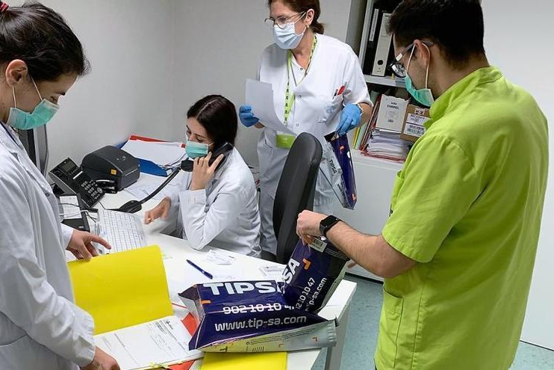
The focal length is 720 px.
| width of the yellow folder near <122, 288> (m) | 0.23 |
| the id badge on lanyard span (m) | 0.50 |
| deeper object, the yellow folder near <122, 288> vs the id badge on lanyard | id badge on lanyard |
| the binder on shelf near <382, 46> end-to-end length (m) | 0.30 |
